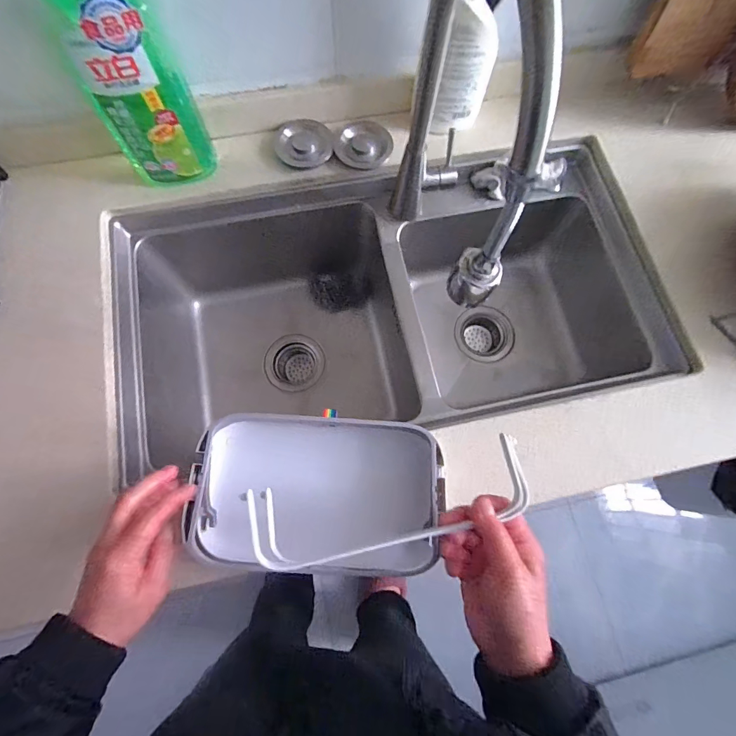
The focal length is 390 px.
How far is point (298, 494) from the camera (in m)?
0.388
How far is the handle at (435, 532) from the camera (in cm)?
34.1
